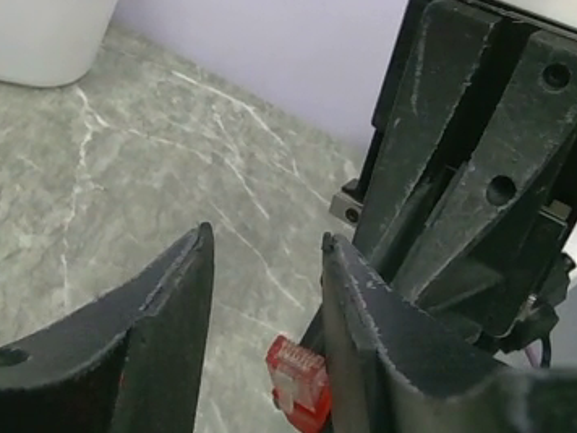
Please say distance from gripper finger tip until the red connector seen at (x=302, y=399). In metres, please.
0.037 metres.
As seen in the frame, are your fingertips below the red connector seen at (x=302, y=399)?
No.
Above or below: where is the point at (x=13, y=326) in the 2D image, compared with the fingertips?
Below.
